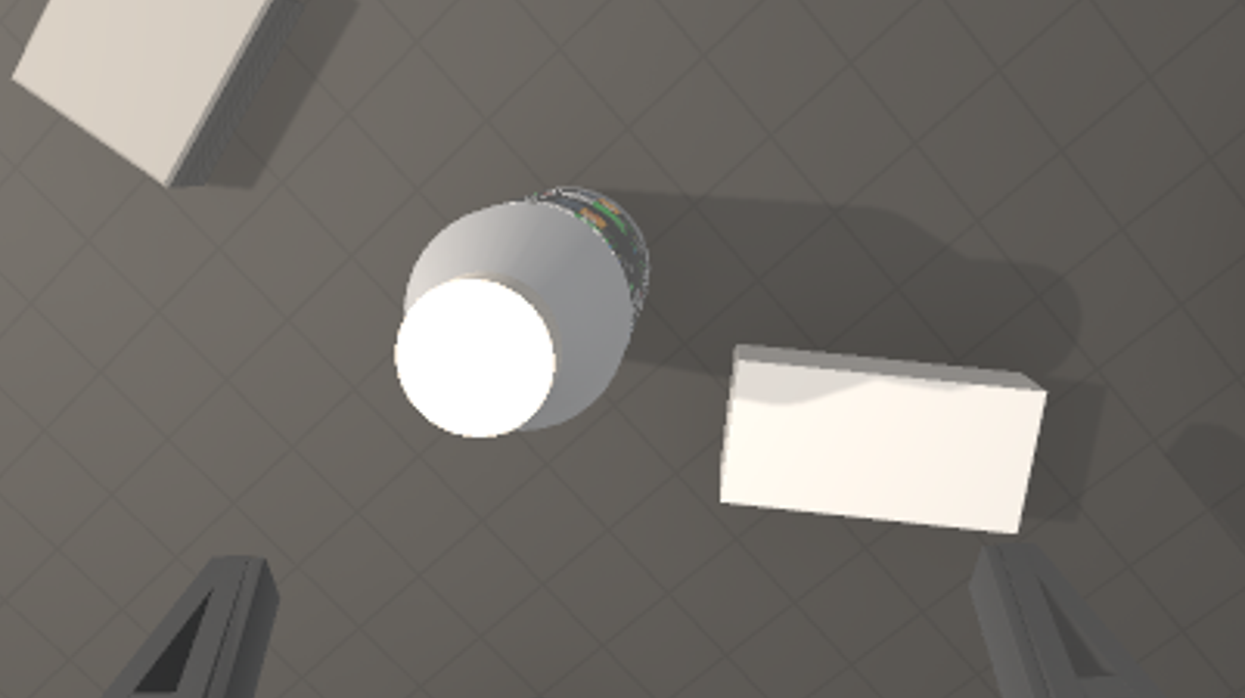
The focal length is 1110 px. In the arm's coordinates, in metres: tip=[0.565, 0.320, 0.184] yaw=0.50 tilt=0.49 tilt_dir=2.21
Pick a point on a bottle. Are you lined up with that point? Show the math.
Bottle: pixel (504, 330)
Going straight down, the gripper lands at: (669, 325)
Gap right in the picture ~ -0.026 m
Gap up in the picture ~ 0.023 m
Picture right, in the arm's axes = (cos(yaw), sin(yaw)) = (cos(0.50), sin(0.50)) = (0.878, 0.479)
Picture up, in the arm's axes = (-sin(yaw), cos(yaw)) = (-0.479, 0.878)
Move = gap right * picture right + gap up * picture up = -0.026 * (0.878, 0.479) + 0.023 * (-0.479, 0.878) = (-0.034, 0.008) m
New position = tip + move = (0.565, 0.320) + (-0.034, 0.008) = (0.531, 0.328) m
Length of the move = sqrt((-0.034)**2 + 0.008**2) = 0.035 m
Lined up (within 0.02 m)? 0.035 >= 0.02, so no
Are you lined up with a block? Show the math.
Block: pixel (880, 438)
Going straight down, the gripper lands at: (669, 325)
Gap right in the picture ~ 0.064 m
Gap up in the picture ~ -0.031 m
Picture right, in the arm's axes = (cos(yaw), sin(yaw)) = (cos(0.50), sin(0.50)) = (0.878, 0.479)
Picture up, in the arm's axes = (-sin(yaw), cos(yaw)) = (-0.479, 0.878)
Move = gap right * picture right + gap up * picture up = 0.064 * (0.878, 0.479) + (-0.031) * (-0.479, 0.878) = (0.071, 0.003) m
New position = tip + move = (0.565, 0.320) + (0.071, 0.003) = (0.636, 0.323) m
Length of the move = sqrt(0.071**2 + 0.003**2) = 0.071 m
Lined up (within 0.02 m)? 0.071 >= 0.02, so no
